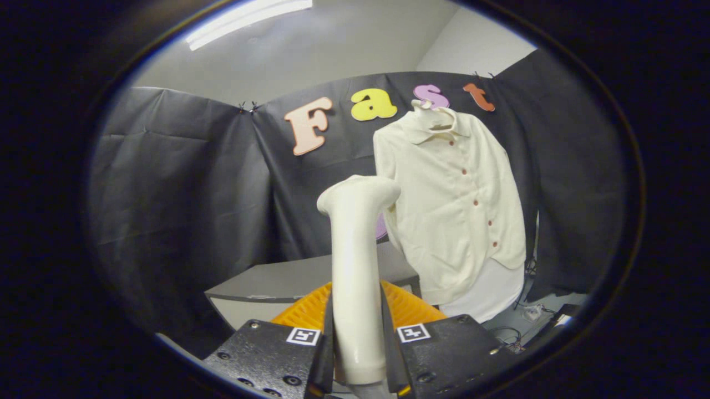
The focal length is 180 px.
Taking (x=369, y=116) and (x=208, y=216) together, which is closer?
(x=208, y=216)

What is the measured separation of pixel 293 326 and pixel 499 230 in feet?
1.841

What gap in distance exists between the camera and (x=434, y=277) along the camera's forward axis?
404 millimetres

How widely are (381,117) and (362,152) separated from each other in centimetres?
24.6

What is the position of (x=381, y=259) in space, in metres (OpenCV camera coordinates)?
(0.054, 0.145, 0.414)

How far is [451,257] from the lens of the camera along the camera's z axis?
41.0cm

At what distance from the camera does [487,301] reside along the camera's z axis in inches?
14.99

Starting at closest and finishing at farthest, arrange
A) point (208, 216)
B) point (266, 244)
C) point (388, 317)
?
point (388, 317) → point (208, 216) → point (266, 244)

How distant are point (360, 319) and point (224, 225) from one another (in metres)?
0.672

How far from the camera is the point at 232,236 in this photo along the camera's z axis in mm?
552

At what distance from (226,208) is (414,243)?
2.196 feet

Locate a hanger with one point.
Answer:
[418, 105]

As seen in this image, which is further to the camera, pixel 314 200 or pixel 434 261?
pixel 314 200

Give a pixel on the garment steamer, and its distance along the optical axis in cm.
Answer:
(358, 260), 12.5 cm

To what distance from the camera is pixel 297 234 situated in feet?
2.607

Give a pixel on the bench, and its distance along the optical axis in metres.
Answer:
(277, 280), 0.385 metres

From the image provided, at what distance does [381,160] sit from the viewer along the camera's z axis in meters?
0.466

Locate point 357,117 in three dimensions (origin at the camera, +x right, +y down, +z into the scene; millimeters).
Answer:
(-9, -516, 810)

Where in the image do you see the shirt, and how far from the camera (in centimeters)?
[452,205], 42.9 centimeters

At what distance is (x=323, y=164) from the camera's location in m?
0.816

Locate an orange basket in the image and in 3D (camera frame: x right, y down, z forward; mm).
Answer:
[407,313], at (29, 73, 88)

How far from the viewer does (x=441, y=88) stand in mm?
799
